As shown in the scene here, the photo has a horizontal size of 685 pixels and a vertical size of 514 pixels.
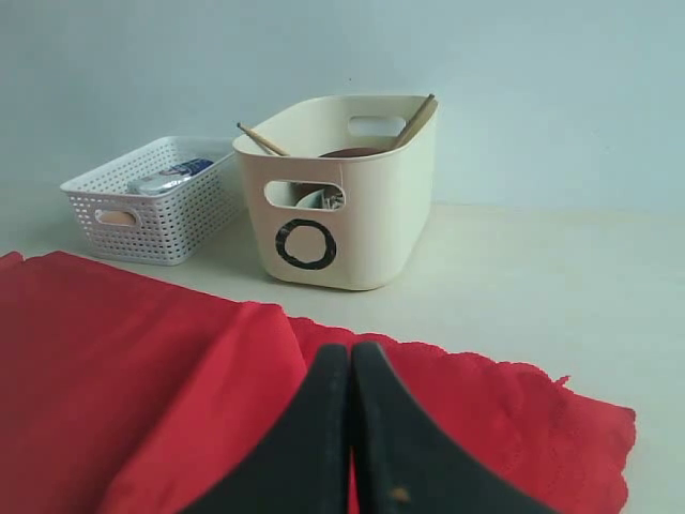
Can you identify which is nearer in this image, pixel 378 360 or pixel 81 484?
pixel 378 360

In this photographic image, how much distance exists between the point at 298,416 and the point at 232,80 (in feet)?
2.13

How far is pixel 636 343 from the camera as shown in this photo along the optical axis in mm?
412

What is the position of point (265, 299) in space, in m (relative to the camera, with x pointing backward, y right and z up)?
(-0.508, -0.072, -0.063)

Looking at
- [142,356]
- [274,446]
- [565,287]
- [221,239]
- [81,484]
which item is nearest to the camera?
[274,446]

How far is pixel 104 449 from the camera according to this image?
0.32 meters

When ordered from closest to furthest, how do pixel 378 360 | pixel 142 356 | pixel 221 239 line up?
1. pixel 378 360
2. pixel 142 356
3. pixel 221 239

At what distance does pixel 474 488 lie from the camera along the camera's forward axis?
0.211 feet

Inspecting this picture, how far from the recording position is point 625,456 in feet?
1.03

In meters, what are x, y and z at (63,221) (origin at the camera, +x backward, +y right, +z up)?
(-0.710, -0.370, 0.018)

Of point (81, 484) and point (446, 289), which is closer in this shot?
point (81, 484)

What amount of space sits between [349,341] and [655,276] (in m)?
0.29

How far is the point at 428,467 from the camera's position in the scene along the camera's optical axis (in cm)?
7.0

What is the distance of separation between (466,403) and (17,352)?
338 millimetres

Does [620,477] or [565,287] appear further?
[565,287]

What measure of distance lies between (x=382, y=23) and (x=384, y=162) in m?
0.23

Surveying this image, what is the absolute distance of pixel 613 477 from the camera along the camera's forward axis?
30.4 cm

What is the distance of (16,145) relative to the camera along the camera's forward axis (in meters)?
0.85

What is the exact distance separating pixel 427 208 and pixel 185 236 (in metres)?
0.27

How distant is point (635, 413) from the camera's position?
340 millimetres

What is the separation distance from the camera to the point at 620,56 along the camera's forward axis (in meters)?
0.54

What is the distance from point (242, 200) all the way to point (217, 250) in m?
0.10

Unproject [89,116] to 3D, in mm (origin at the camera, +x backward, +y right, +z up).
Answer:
(-779, -368, 173)
